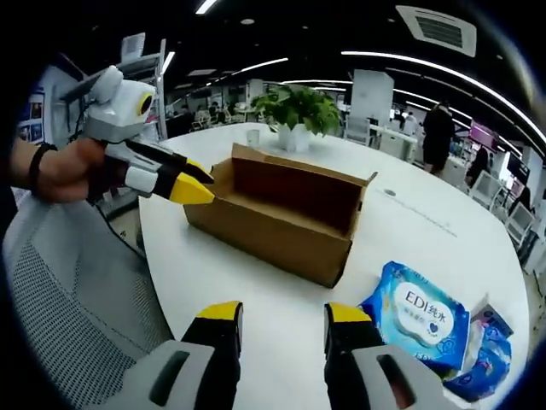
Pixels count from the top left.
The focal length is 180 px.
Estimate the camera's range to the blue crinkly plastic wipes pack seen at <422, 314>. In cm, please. 14.7 cm
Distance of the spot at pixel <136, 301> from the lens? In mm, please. 166 mm
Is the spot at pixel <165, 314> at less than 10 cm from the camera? Nope
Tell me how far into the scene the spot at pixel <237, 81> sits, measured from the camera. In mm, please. 4667 mm
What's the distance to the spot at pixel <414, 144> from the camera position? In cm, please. 227.6 cm
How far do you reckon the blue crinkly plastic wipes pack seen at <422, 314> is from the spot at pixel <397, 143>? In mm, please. 3203 mm
